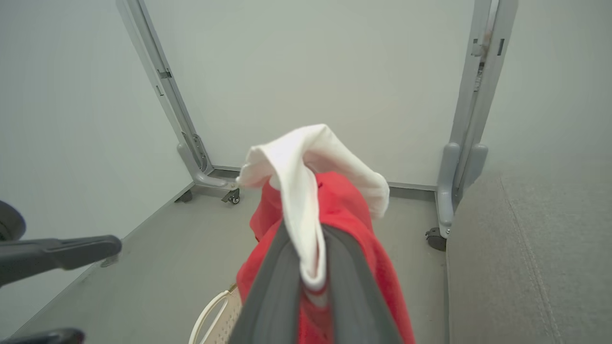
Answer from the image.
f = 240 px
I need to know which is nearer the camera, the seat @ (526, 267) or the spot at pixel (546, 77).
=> seat @ (526, 267)
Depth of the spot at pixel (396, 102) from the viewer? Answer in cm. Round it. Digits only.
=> 66
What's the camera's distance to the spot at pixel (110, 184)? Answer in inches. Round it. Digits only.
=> 28
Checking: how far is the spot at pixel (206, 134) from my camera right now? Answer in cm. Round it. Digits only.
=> 100
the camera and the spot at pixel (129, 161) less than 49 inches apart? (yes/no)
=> Yes
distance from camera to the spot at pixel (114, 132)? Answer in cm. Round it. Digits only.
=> 70
